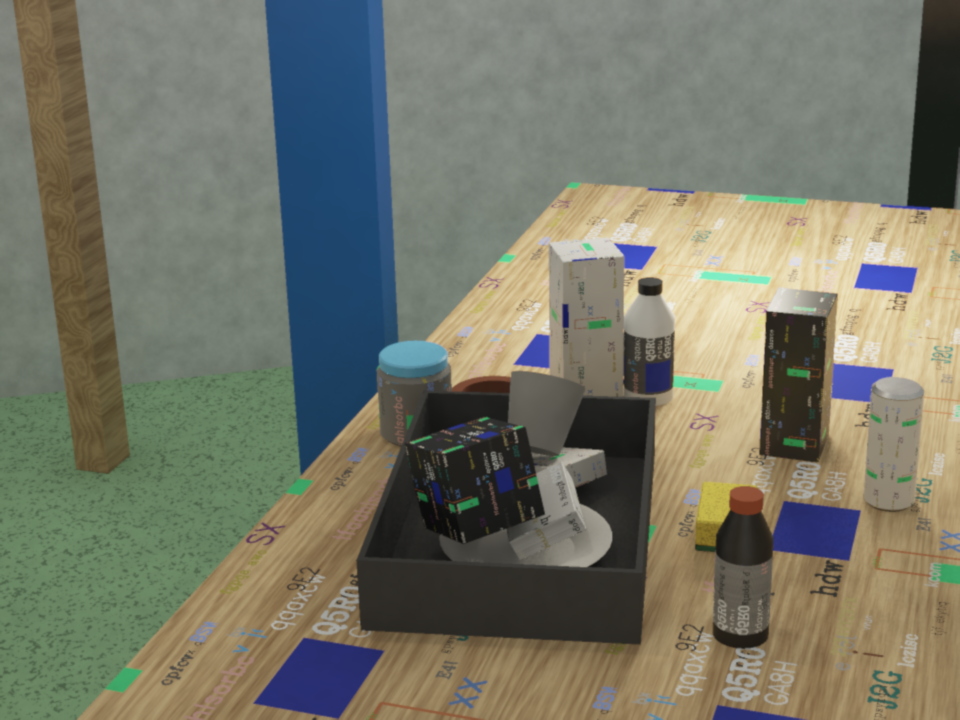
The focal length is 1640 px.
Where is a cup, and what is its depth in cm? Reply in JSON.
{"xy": [544, 408], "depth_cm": 171.4}
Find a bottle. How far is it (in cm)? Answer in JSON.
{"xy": [649, 344], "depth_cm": 193.7}
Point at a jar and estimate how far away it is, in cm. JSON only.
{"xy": [408, 383], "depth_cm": 184.2}
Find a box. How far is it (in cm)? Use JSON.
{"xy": [555, 517], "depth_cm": 160.8}
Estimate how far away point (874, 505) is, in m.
1.714
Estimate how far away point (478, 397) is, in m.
1.831
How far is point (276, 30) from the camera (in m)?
2.803
